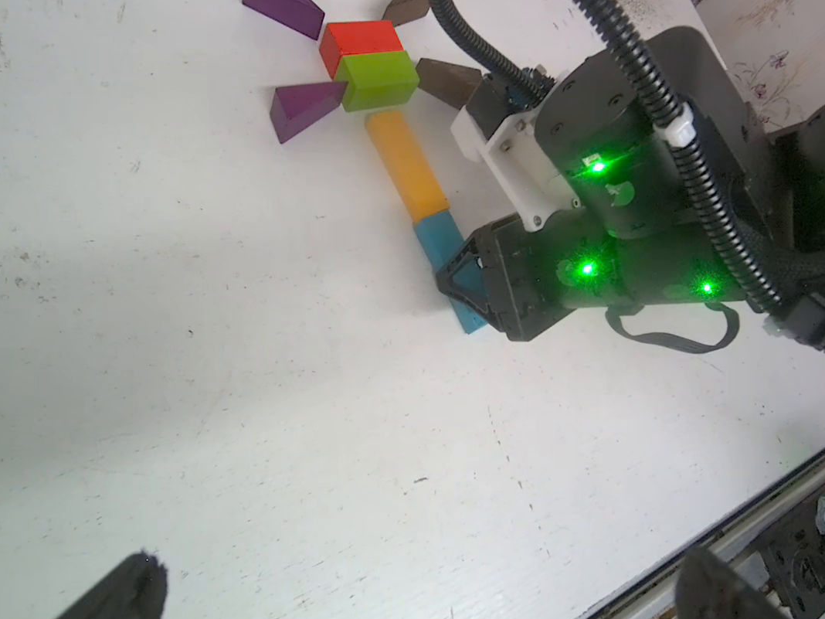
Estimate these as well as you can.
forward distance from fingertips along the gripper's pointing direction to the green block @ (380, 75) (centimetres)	37.7
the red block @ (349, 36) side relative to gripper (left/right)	left
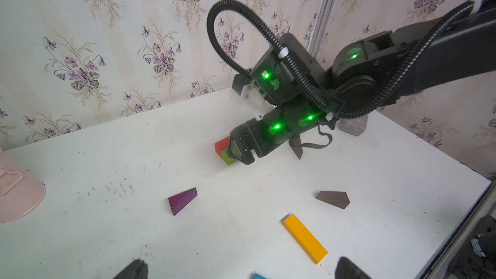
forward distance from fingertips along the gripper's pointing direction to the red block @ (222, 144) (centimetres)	39.4
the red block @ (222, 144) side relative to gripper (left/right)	left
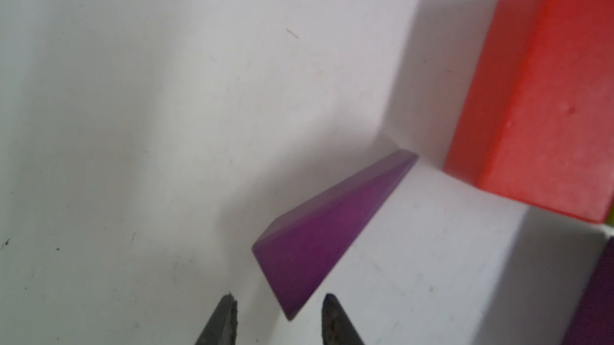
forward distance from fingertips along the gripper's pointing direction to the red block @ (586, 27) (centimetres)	0.9
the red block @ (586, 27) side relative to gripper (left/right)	right
